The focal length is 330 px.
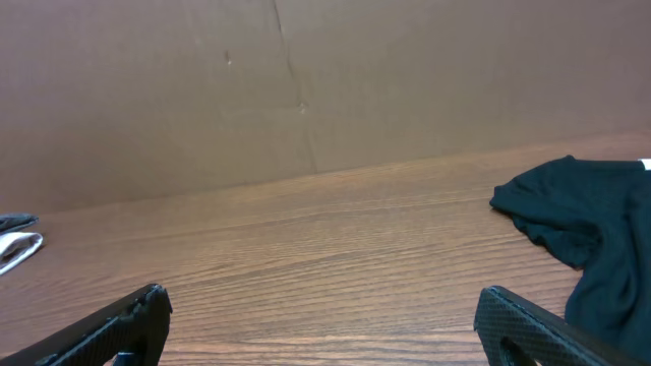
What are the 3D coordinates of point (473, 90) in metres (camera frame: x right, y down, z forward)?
(0.251, -0.151, 0.546)

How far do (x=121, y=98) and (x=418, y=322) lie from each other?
618mm

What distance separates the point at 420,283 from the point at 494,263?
8.1cm

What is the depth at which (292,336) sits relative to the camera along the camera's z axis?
0.314 meters

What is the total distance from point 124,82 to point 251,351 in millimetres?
526

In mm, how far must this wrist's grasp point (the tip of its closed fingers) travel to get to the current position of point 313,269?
307

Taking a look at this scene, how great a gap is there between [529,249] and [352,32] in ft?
1.290

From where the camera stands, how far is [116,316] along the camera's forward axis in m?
0.072

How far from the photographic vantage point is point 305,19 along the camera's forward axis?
517mm

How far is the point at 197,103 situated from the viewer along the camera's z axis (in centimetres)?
59.6

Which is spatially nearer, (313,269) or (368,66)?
(313,269)

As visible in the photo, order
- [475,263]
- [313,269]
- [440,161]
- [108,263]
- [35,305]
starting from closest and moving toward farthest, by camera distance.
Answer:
[475,263]
[313,269]
[35,305]
[108,263]
[440,161]

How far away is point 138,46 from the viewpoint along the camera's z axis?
0.556m

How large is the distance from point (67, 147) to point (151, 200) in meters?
0.192

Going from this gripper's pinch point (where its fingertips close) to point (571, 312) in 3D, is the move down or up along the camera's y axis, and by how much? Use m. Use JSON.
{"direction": "down", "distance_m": 0.071}

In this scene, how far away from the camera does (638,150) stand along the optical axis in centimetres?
48.3

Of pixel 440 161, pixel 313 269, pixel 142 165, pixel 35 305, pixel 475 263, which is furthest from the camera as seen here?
pixel 142 165

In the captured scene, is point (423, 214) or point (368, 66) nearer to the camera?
point (423, 214)

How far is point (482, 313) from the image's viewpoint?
0.093m

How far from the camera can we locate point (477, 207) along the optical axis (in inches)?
17.25

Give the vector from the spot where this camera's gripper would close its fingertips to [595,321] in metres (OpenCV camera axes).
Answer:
(0.210, 0.073, 0.156)

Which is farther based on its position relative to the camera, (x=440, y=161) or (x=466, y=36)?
(x=440, y=161)

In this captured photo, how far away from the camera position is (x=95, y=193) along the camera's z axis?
2.349 ft

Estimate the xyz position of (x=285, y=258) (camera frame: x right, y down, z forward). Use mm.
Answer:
(-48, 100, 425)

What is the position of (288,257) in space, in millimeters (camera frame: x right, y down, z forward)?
(-44, 98, 426)

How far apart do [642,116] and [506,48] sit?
0.264m

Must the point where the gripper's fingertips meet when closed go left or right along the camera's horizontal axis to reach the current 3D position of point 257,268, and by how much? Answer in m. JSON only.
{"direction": "left", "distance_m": 0.081}
